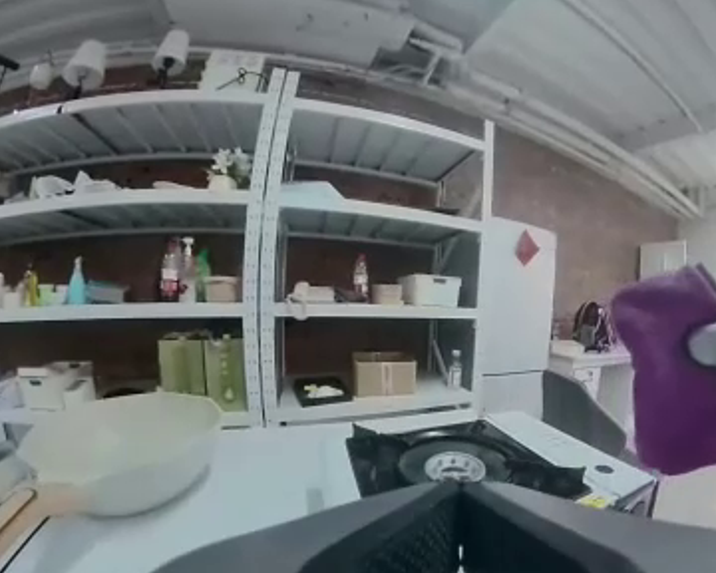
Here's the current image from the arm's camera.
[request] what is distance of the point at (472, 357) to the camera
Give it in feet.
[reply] Approx. 4.5 ft
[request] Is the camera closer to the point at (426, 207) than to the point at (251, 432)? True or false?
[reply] False
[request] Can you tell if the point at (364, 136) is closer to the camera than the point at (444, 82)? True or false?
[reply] True
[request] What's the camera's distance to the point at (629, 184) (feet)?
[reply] Approx. 8.0 ft
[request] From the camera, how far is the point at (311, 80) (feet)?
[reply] Approx. 6.4 ft
